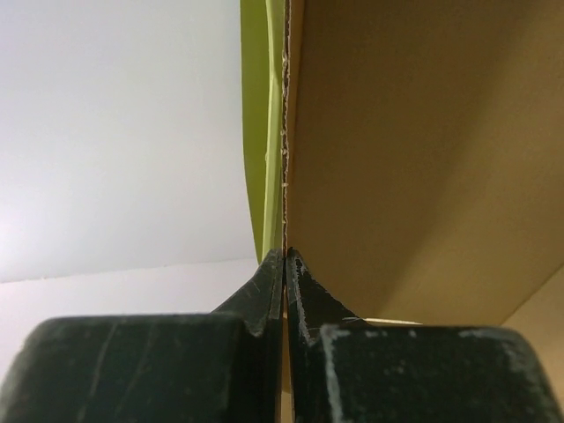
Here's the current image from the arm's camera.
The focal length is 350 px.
| depth reading for the brown panel near (423, 159) | 0.190 meters |
| depth reading for the spot at pixel (381, 223) | 0.222 meters |
| depth reading for the basket near (260, 132) | 0.593 meters |
| depth reading for the spot at pixel (196, 307) | 0.879 meters |
| depth reading for the spot at pixel (199, 45) | 0.503 meters |
| depth reading for the spot at pixel (92, 36) | 0.469 meters |
| distance the basket near (260, 132) to the brown panel near (423, 159) | 0.435 meters |
| camera proximity the spot at pixel (483, 189) vs the spot at pixel (190, 148) | the spot at pixel (483, 189) |
